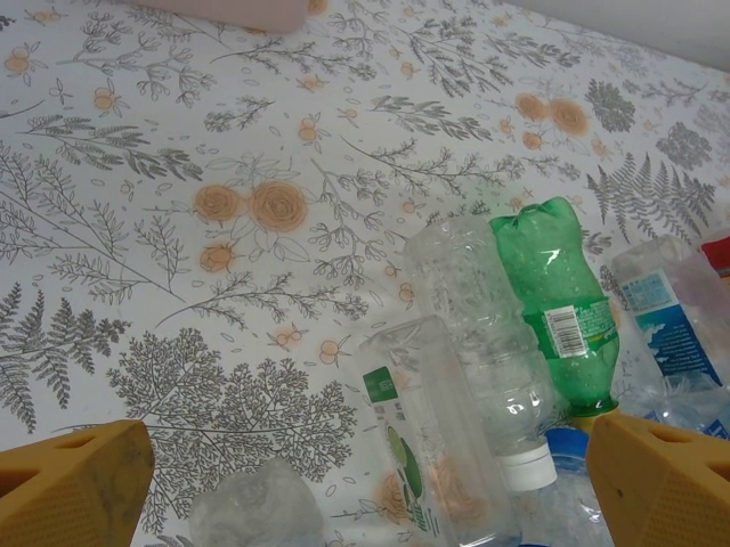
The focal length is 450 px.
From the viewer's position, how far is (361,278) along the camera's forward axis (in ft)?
1.02

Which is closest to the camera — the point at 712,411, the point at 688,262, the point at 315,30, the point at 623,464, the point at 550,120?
the point at 623,464

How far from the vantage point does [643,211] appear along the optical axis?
0.41 m

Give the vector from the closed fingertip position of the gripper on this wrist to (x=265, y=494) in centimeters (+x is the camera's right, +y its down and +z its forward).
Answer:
(-5.2, 8.1, 14.1)

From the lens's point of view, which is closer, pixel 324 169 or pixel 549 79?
pixel 324 169

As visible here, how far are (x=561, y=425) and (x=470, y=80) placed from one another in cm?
29.8

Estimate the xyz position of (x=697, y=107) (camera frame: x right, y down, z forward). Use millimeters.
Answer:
(365, -180, 481)

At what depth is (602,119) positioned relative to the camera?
43.4 cm

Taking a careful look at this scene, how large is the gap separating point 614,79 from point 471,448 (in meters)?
0.41

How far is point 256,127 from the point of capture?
328 mm

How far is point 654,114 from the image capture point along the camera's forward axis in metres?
0.46

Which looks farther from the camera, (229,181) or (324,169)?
(324,169)

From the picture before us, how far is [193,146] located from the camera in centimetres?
31.0

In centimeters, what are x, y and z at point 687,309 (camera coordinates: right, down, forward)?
(23.3, 2.5, 31.7)

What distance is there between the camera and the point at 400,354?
0.24m

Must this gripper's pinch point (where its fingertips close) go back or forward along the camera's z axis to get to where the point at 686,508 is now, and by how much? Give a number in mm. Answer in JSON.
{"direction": "back", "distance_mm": 27}

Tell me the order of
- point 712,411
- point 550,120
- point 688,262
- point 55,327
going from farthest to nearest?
point 550,120
point 688,262
point 712,411
point 55,327

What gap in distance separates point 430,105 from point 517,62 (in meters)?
0.12

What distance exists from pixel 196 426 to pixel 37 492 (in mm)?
203

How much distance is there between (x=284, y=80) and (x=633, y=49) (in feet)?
1.29

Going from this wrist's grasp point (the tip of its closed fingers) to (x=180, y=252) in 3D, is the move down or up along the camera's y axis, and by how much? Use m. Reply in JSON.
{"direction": "up", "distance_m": 0.048}

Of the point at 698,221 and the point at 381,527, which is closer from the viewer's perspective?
the point at 381,527

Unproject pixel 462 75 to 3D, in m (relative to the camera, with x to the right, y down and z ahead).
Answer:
(0.092, -0.178, 0.402)

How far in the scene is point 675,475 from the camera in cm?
6.8

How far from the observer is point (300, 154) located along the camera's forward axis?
0.33m

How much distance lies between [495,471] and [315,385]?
0.12 m

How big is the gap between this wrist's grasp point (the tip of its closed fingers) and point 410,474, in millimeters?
169
